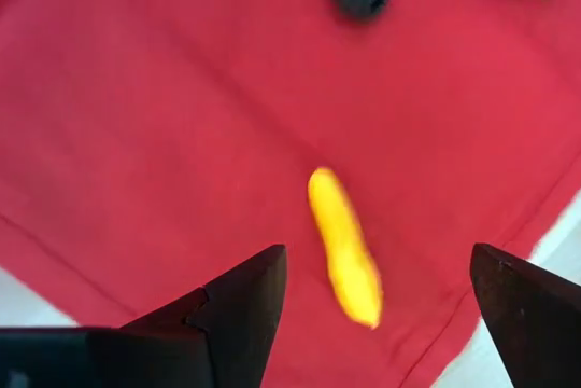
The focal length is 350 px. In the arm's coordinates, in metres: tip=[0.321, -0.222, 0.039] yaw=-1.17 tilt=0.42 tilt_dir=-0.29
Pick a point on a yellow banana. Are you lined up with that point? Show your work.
Yellow banana: pixel (352, 271)
Where the gripper would land: (343, 244)
Error right in the picture ≈ 0.003 m
Error up in the picture ≈ -0.011 m
Picture right, in the arm's axes = (cos(yaw), sin(yaw)) = (cos(-1.17), sin(-1.17)) = (0.390, -0.921)
Picture up, in the arm's axes = (-sin(yaw), cos(yaw)) = (0.921, 0.390)
Move = error right × picture right + error up × picture up = 0.003 × (0.390, -0.921) + (-0.011) × (0.921, 0.390) = (-0.009, -0.007) m
New position = tip + move = (0.321, -0.222) + (-0.009, -0.007) = (0.312, -0.229) m
Length of the move = √((-0.009)² + (-0.007)²) = 0.011 m
Lined up (within 0.02 m)? 0.011 < 0.02, so yes
